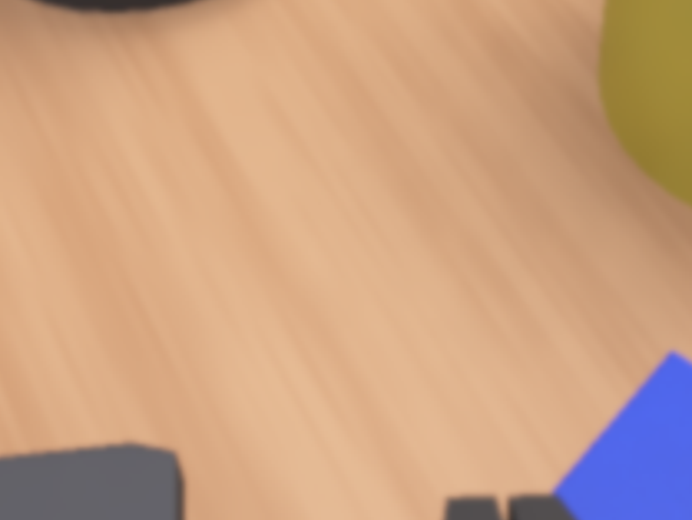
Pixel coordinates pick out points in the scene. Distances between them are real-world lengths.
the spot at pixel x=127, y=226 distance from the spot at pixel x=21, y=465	51mm.
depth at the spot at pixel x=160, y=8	277mm.
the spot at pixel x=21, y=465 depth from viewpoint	219mm.
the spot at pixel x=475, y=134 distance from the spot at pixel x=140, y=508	88mm.
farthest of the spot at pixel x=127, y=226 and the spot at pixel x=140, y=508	The spot at pixel x=127, y=226.
